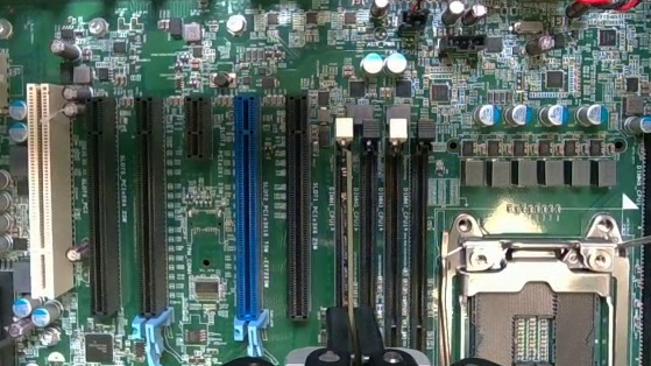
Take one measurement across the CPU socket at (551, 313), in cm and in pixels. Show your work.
True size ≈ 7.7 cm
Edges: (440, 313), (630, 313)
Size in the image = 630 − 440 = 190 px
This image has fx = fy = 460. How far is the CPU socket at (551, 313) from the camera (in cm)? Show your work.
Depth = focal length × true size ÷ size in the image = 460 × 7.7 ÷ 190 = 18.6 cm
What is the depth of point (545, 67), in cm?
18.5
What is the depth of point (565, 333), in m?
0.185
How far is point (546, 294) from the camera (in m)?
0.184
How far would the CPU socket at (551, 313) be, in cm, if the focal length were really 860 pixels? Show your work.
Depth = focal length × true size ÷ size in the image = 860 × 7.7 ÷ 190 = 34.9 cm
